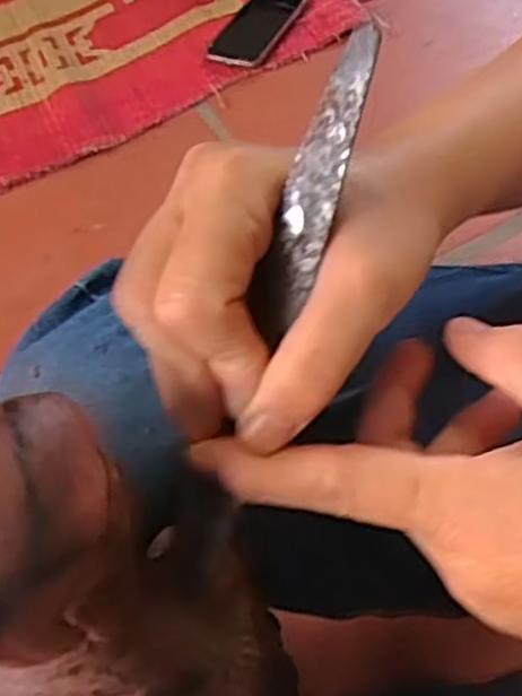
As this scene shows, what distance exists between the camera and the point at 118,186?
84.4 centimetres

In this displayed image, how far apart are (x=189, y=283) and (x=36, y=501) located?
0.199ft

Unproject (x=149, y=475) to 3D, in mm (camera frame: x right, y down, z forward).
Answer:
(-38, 42, 297)

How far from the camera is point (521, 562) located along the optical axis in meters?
0.216

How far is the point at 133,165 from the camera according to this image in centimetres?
85.6

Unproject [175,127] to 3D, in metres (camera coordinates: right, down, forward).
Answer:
(-0.096, -0.247, 0.872)

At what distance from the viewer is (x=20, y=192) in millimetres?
839

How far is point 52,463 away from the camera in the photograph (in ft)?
0.654

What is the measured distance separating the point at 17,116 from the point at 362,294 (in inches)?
31.85

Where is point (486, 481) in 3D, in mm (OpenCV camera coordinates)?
(61, 35, 221)

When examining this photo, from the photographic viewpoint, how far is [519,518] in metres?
0.216

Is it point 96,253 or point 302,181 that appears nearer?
point 302,181

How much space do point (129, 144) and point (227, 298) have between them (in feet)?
2.303

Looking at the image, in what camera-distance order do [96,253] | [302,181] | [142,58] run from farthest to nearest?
1. [142,58]
2. [96,253]
3. [302,181]

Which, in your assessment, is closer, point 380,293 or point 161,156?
point 380,293

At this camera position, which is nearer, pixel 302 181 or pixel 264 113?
pixel 302 181

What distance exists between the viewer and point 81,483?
203 mm

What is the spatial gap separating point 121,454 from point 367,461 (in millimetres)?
105

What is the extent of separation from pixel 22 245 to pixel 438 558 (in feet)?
2.172

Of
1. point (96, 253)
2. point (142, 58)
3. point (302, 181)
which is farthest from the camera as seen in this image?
point (142, 58)

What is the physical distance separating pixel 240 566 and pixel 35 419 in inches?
4.36

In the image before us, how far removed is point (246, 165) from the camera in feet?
0.715

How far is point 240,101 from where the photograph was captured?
0.888 metres
